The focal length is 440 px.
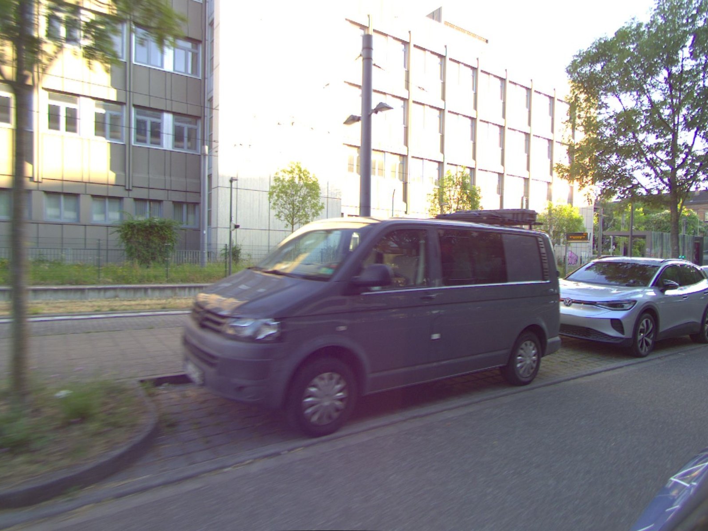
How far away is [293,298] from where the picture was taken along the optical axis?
360cm

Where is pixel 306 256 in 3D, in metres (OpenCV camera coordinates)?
(-0.48, -0.08, 4.40)

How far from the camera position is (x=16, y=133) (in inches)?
129

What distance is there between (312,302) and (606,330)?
234 inches

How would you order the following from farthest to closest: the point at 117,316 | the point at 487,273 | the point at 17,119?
1. the point at 117,316
2. the point at 487,273
3. the point at 17,119

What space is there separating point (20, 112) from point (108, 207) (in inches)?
961

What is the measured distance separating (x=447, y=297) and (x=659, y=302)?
511 cm

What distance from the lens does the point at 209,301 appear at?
158 inches

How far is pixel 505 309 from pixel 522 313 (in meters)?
0.31

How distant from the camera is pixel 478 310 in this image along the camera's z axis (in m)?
4.90

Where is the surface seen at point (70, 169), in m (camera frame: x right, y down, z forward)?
(-15.46, -5.04, 23.15)

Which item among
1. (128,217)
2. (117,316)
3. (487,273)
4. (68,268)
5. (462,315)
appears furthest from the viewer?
(128,217)

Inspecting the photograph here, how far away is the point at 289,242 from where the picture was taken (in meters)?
4.97

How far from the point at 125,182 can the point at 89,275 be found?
10.1m

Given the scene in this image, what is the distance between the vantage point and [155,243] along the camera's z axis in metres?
22.1

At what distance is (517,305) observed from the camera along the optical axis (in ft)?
17.4

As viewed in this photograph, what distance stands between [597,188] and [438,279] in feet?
29.0

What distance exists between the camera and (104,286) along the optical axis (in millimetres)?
14692

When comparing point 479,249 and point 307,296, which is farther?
point 479,249

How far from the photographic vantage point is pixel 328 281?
12.4 ft

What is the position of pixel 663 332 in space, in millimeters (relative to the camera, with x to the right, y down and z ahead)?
(5317, 1104, 7872)

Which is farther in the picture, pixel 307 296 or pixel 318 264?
pixel 318 264

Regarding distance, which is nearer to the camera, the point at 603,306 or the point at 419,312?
the point at 419,312
